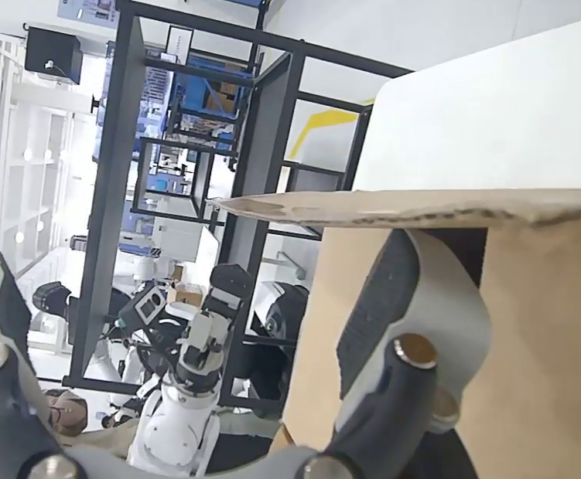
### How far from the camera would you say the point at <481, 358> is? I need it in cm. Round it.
The camera is 9 centimetres from the point at <481, 358>.

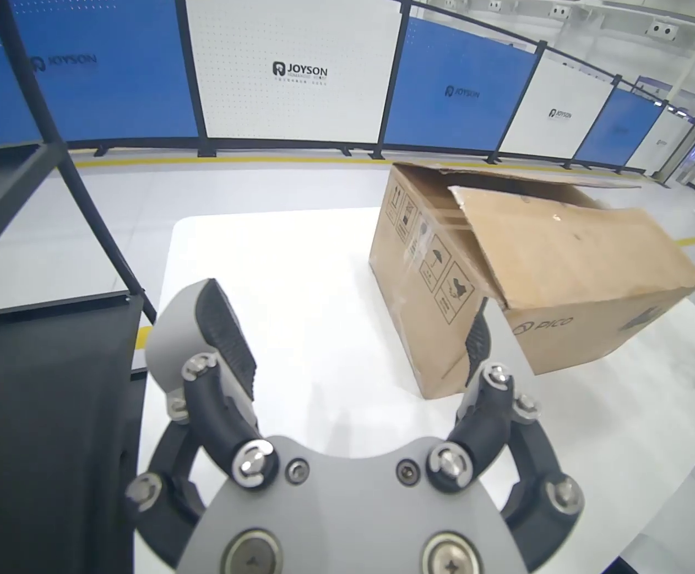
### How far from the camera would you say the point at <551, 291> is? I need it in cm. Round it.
The camera is 19 centimetres from the point at <551, 291>.

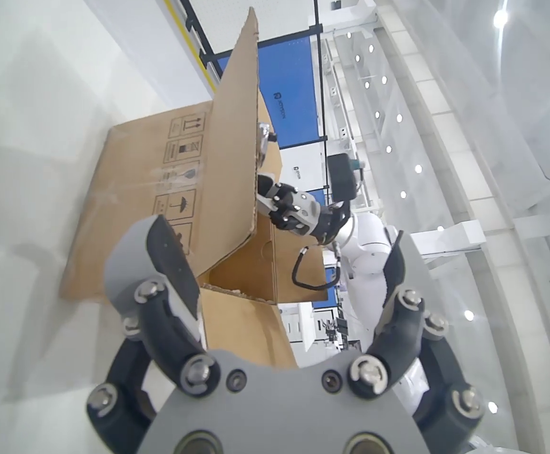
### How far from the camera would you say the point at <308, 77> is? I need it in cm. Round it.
The camera is 231 centimetres from the point at <308, 77>.

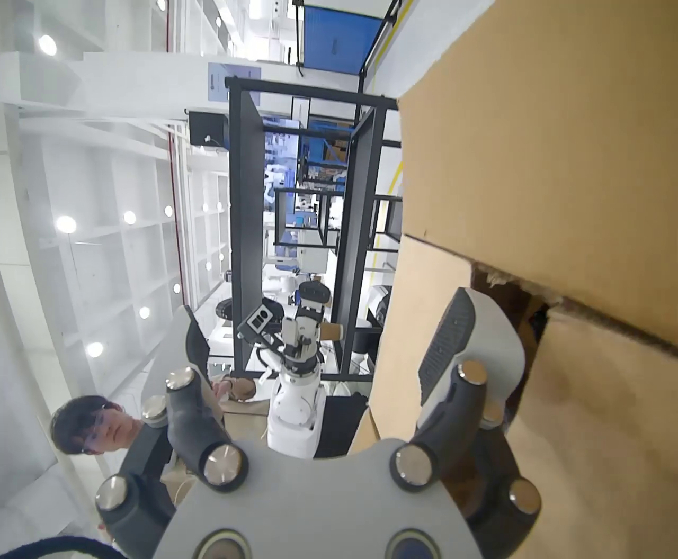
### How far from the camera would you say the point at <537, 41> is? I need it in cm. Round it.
The camera is 8 centimetres from the point at <537, 41>.

